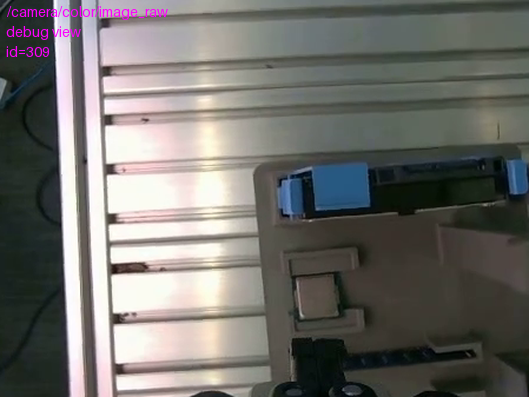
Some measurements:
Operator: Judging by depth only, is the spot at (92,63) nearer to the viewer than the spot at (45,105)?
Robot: Yes
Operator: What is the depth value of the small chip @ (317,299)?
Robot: The depth of the small chip @ (317,299) is 0.358m.
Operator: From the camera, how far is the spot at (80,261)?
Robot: Relative to the camera, the spot at (80,261) sits at a depth of 0.378m.
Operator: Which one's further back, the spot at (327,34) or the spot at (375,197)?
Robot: Of the spot at (327,34) and the spot at (375,197), the one sitting further away is the spot at (327,34).
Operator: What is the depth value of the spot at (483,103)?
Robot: From the lens, the spot at (483,103) is about 0.375m away.
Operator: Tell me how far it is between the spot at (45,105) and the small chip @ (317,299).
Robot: In the real scene, the spot at (45,105) and the small chip @ (317,299) are separated by 1.105m, point to point.
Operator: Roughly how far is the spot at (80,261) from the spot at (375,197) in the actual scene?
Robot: The spot at (80,261) and the spot at (375,197) are 0.259m apart.
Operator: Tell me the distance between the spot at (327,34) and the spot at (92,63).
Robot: The 3D distance between the spot at (327,34) and the spot at (92,63) comes to 0.192m.
